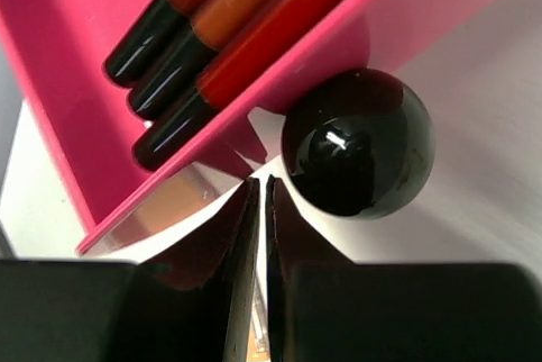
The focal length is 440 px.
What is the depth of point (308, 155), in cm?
10.7
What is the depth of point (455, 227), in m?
0.20
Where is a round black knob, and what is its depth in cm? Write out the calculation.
Location: (357, 135)
Edge pixels: (297, 188), (422, 105)
Span in the image = √((422 - 297)² + (188 - 105)²) = 150 px
Actual span ≈ 3.7 cm
Depth = focal length × actual span / span in the image = 440 × 3.7 / 150 = 10.9 cm
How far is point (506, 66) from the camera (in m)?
0.19
